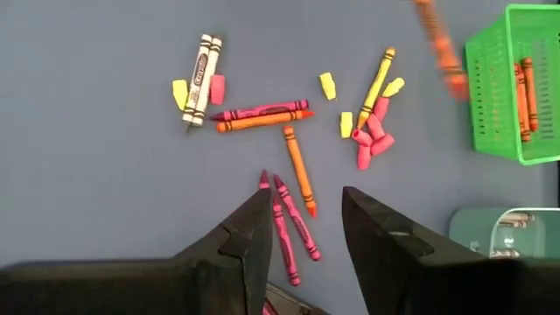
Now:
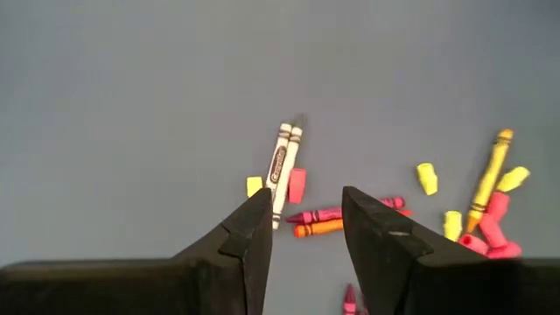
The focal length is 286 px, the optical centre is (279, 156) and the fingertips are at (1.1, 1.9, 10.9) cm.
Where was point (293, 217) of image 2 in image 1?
[216, 115]
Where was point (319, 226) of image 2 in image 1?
[238, 122]
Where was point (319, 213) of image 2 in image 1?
[238, 112]
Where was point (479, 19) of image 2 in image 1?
out of view
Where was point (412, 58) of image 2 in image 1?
out of view
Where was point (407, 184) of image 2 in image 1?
[311, 90]
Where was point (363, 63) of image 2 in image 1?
out of view
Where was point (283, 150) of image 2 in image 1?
[205, 57]
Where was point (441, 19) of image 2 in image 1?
out of view
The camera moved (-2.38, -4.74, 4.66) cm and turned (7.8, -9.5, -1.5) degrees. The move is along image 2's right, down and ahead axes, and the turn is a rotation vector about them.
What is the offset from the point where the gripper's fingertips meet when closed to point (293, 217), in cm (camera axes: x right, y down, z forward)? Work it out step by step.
Match in image 1: (216, 115)
Lens distortion: small
Corrected for the turn = (216, 115) rotated by (-7.8, 9.5, 1.5) degrees = (265, 154)
Shift in y = 154 - 217 = -63 px
Pixels from centre = 154 - 156 = -2 px
Depth = (focal length * move down - pixels from centre * move ahead) / shift = (286 * (-4.74) - (-2) * 4.66) / (-63) = (-1355.64 - (-9.32)) / (-63) = -1346.32 / (-63) = 21.4 cm
Right of the camera = (x - centre x) * depth / focal length = (293 - 279) * 21.4 / 286 = 1.0 cm
Down from the camera = (y - centre y) * depth / focal length = (217 - 156) * 21.4 / 286 = 4.6 cm
From the fingertips = (right, down, depth) - fingertips = (1.0, 4.6, 21.4) - (1.1, 1.9, 10.9) = (-0.1, 2.7, 10.5) cm
Between the fingers? no
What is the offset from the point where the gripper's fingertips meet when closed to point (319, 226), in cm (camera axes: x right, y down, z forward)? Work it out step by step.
Match in image 1: (238, 122)
Lens distortion: small
Corrected for the turn = (238, 122) rotated by (-7.8, 9.5, 1.5) degrees = (286, 161)
Shift in y = 161 - 226 = -65 px
Pixels from centre = 161 - 156 = 5 px
Depth = (focal length * move down - pixels from centre * move ahead) / shift = (286 * (-4.74) - 5 * 4.66) / (-65) = (-1355.64 - 23.3) / (-65) = -1378.94 / (-65) = 21.2 cm
Right of the camera = (x - centre x) * depth / focal length = (319 - 279) * 21.2 / 286 = 3.0 cm
Down from the camera = (y - centre y) * depth / focal length = (226 - 156) * 21.2 / 286 = 5.2 cm
From the fingertips = (right, down, depth) - fingertips = (3.0, 5.2, 21.2) - (1.1, 1.9, 10.9) = (1.9, 3.3, 10.3) cm
Between the fingers? no
